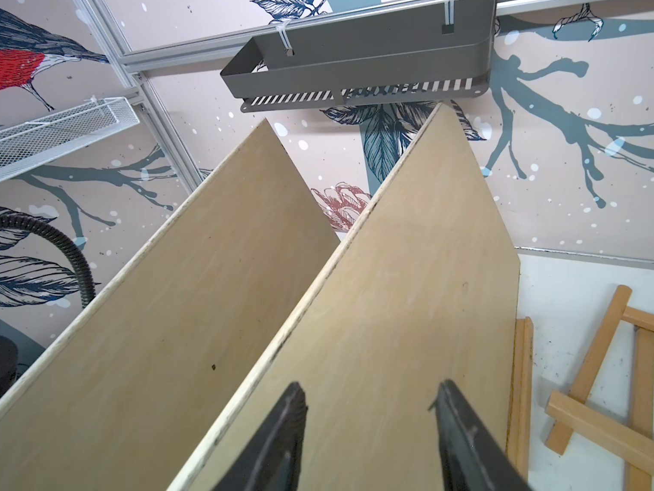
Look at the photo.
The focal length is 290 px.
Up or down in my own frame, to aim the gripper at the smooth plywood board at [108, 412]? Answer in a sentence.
It's down.
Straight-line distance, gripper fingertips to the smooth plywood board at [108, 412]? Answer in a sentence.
Distance is 7.7 inches.
